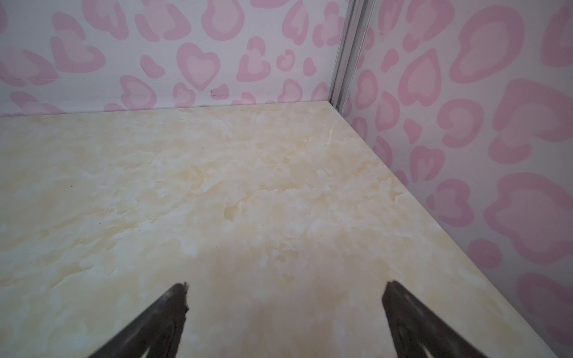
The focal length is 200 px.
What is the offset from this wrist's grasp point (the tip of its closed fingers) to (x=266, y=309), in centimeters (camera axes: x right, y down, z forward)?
(-1.5, 5.0, 7.3)

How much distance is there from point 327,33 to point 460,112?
275 millimetres

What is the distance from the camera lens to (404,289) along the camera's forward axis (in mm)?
85

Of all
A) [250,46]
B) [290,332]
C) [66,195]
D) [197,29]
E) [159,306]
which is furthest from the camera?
[250,46]

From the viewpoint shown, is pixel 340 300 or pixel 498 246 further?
pixel 498 246

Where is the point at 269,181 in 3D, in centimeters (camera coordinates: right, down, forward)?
(-2.1, 0.2, 26.7)

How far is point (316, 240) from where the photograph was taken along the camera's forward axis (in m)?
0.214

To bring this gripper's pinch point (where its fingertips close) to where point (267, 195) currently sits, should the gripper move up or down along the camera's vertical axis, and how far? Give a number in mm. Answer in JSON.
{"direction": "up", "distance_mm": 32}

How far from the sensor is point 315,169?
0.291 metres

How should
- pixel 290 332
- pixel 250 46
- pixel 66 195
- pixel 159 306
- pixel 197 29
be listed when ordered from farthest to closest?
pixel 250 46, pixel 197 29, pixel 66 195, pixel 290 332, pixel 159 306

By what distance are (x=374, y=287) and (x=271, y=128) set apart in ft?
0.877

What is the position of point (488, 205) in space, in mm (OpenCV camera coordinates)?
(247, 29, 243)

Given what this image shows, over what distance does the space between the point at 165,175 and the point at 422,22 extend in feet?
1.337

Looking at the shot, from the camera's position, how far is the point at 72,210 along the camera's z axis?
0.692ft

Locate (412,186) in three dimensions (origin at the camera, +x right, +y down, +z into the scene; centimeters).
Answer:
(21.4, 1.0, 33.7)

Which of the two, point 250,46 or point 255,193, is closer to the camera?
point 255,193

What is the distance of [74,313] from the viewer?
0.502 ft

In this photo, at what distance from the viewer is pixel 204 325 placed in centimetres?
15.5

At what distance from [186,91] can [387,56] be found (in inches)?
14.79

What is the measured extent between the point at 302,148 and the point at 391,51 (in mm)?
219

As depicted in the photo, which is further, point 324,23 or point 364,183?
point 324,23

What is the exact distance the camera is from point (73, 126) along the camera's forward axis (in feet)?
1.005

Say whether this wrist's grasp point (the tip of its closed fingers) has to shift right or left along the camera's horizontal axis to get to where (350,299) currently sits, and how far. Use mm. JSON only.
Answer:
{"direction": "right", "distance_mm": 59}

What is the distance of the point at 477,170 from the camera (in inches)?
9.78

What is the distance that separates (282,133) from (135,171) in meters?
0.217

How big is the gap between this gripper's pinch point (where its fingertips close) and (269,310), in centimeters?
8.9

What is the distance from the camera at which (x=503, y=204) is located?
0.754 ft
